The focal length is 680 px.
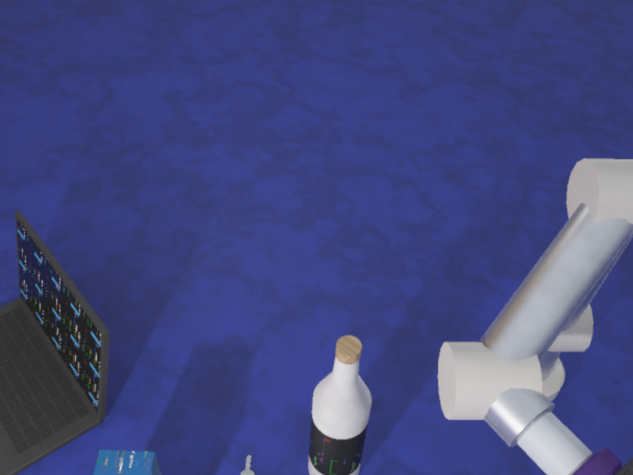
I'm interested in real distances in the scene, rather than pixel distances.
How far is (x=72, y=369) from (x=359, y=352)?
1.715 ft

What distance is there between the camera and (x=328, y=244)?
52.90 inches

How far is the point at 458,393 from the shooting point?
75.4cm

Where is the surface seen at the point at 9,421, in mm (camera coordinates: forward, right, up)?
(1031, -464, -278)

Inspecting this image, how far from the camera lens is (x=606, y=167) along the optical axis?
2.579 feet

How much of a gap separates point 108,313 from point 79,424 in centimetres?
22.5

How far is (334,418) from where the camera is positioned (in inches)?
33.69

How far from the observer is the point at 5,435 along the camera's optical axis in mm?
1015

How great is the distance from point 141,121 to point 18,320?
612 mm

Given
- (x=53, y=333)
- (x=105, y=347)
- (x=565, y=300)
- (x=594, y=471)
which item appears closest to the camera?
(x=594, y=471)

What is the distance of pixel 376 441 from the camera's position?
41.25 inches

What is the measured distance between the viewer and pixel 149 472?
83.3cm

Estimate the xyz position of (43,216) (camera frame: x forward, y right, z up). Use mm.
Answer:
(1366, -547, 43)

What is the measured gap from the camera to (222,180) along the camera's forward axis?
1.466 meters

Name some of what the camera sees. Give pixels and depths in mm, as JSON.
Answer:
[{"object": "laptop", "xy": [39, 366], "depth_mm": 1102}, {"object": "bottle", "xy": [339, 420], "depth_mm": 855}]

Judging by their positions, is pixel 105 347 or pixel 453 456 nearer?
pixel 105 347

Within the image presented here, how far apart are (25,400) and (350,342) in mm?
566

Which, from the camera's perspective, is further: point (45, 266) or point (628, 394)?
point (628, 394)
